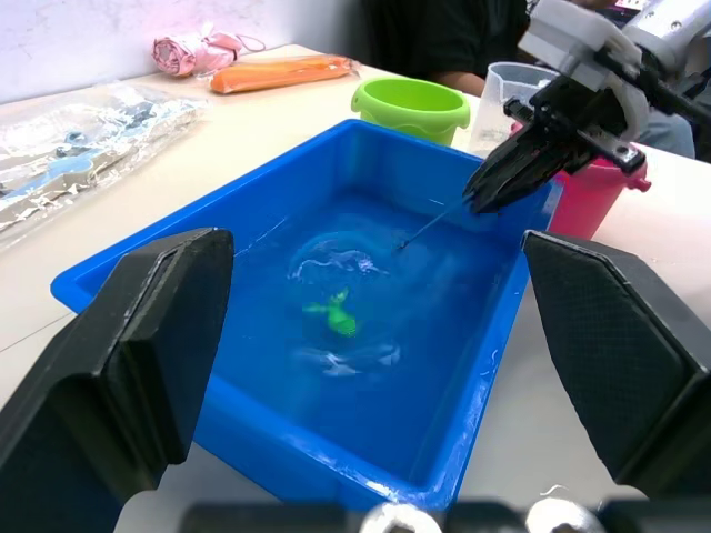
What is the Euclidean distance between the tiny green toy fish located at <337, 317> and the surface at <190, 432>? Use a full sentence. In the real scene, the tiny green toy fish located at <337, 317> and the surface at <190, 432> are separated by 21.6 centimeters, point to point.
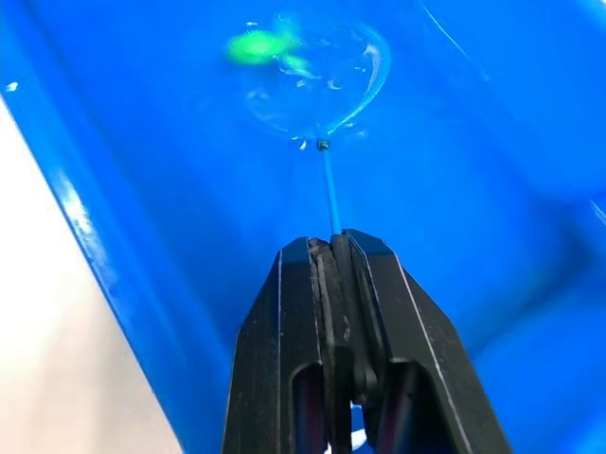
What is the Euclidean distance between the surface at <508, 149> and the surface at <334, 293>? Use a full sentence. In the real scene, the surface at <508, 149> and the surface at <334, 293> are separated by 16.2 centimeters, point to point.
